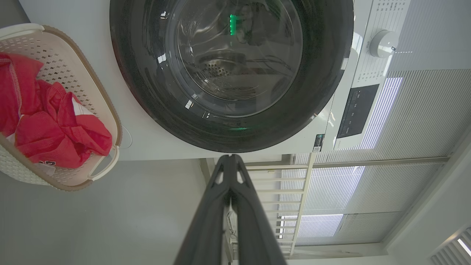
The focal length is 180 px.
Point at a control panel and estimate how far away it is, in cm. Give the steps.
Location: (357, 110)
Edges: (348, 136), (365, 86)
Size in pixels = √((365 - 348)² + (136 - 86)²) = 53 px
Actual size ≈ 15.1 cm
Depth = focal length × actual size / size in pixels = 180 × 15.1 / 53 = 51.3 cm
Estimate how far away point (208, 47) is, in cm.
43.2
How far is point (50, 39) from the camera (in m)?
0.329
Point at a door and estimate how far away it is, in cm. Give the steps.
Location: (147, 92)
Edges: (123, 76), (338, 76)
Size in pixels = 338 - 123 = 215 px
Actual size ≈ 47.2 cm
Depth = focal length × actual size / size in pixels = 180 × 47.2 / 215 = 39.5 cm
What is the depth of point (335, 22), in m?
0.327
